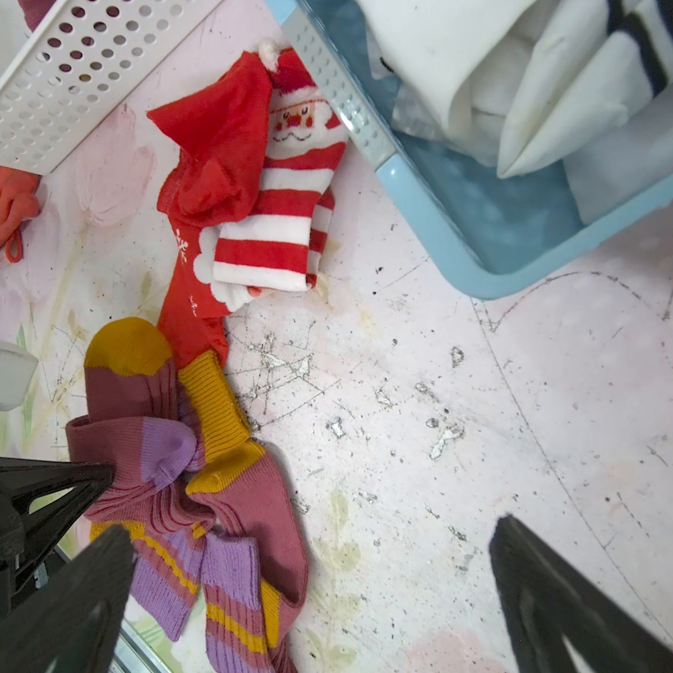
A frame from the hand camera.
<question>how much distance between gripper fingers and the sock located at (231, 568)
Tell me briefly.</question>
<answer>My estimate: 0.223 m.</answer>
<question>If I'm the end effector, what's the offset to the blue basket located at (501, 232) from my fingertips? Answer in a sentence.</question>
<answer>The fingertips need to go 0.101 m right, 0.041 m up and 0.138 m forward.</answer>
